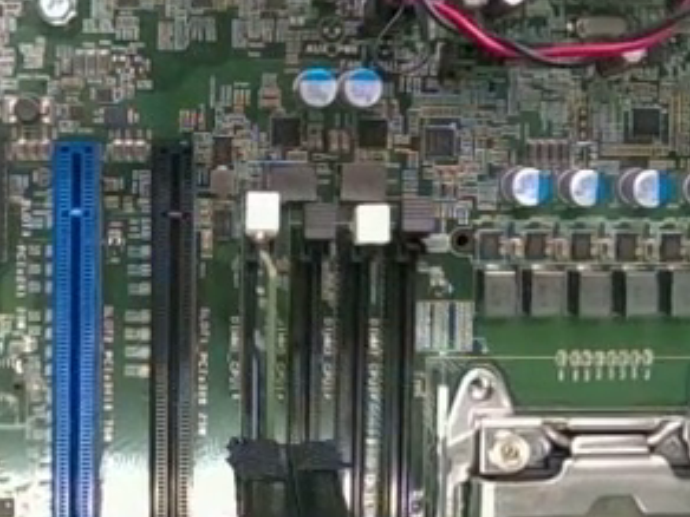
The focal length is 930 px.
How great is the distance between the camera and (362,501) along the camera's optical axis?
210mm

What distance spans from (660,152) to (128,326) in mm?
124

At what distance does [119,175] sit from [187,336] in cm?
3.8

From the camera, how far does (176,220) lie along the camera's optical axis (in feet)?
0.640

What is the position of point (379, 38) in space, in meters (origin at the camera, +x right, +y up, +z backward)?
(0.007, 0.048, -0.202)

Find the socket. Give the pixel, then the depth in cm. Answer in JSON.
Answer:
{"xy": [622, 461], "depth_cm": 21.3}

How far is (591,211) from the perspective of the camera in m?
0.213

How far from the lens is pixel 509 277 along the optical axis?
0.206 meters

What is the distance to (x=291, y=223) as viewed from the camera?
200 millimetres

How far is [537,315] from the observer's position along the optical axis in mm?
208

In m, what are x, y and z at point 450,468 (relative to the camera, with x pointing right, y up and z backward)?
(0.022, -0.045, -0.211)

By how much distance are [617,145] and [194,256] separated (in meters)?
0.097

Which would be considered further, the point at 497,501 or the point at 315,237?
the point at 497,501

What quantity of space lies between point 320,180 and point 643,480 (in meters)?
0.096

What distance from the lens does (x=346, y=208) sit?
19.7cm

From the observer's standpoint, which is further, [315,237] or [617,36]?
[617,36]

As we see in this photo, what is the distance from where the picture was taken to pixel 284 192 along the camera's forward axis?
0.198 meters
